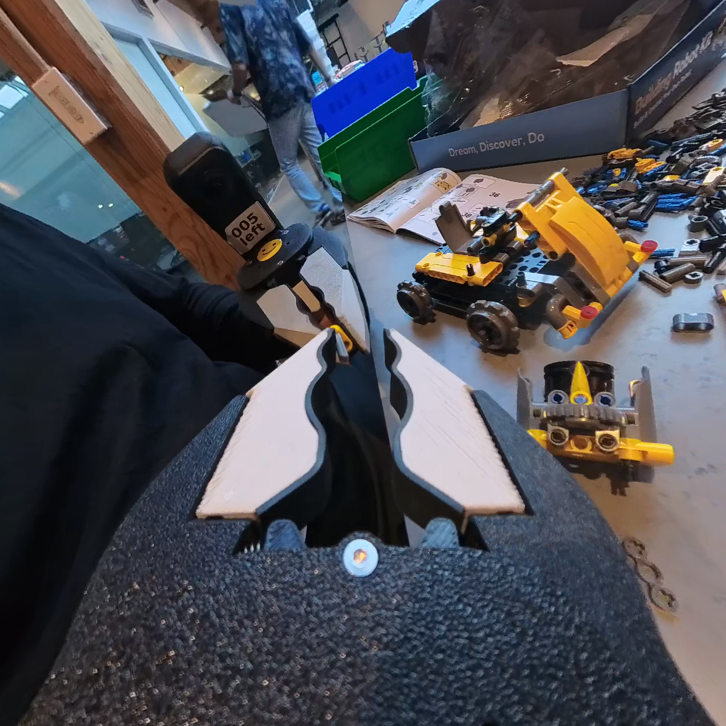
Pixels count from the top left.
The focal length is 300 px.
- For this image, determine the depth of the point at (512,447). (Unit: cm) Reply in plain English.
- The depth of the point at (512,447) is 7.7 cm.
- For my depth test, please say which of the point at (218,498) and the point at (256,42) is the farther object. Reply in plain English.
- As for the point at (218,498) and the point at (256,42), the farther away is the point at (256,42).
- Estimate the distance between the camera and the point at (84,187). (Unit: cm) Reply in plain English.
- The point at (84,187) sits 304.3 cm from the camera.
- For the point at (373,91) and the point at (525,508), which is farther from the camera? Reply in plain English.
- Of the point at (373,91) and the point at (525,508), the camera is farther from the point at (373,91).
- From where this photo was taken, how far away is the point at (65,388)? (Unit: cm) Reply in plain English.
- The camera sees the point at (65,388) at a depth of 17.9 cm.
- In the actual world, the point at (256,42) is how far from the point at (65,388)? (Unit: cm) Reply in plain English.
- From the point at (256,42) to the point at (65,388) it is 271.3 cm.
